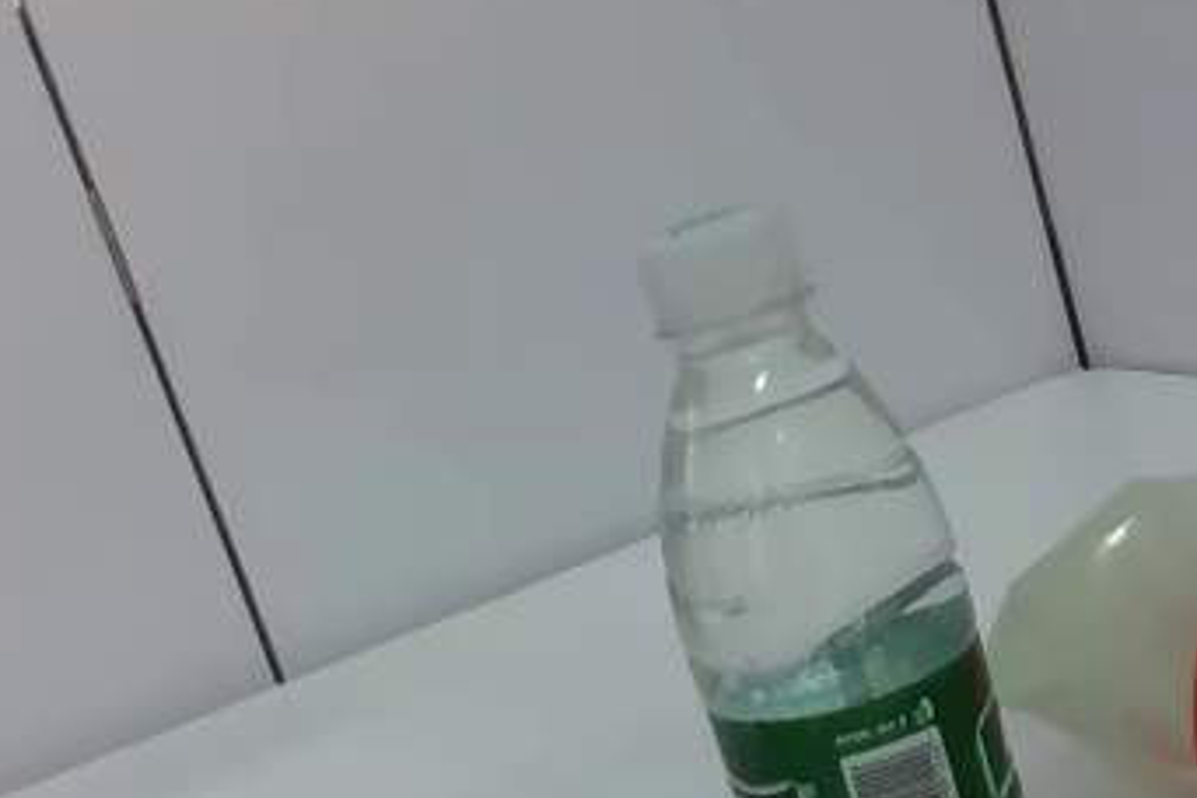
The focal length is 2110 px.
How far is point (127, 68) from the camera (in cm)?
85.0
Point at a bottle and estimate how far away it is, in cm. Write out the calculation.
Position in the image: (827, 628)
Edge pixels: (695, 671), (966, 590)
Apparent size = sqrt((966 - 695)**2 + (671 - 590)**2) = 283 px
Physical size ~ 5.8 cm
Depth = focal length * physical size / apparent size = 2110 * 5.8 / 283 = 43.2 cm
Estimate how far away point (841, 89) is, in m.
0.950
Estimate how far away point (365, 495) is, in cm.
90.9
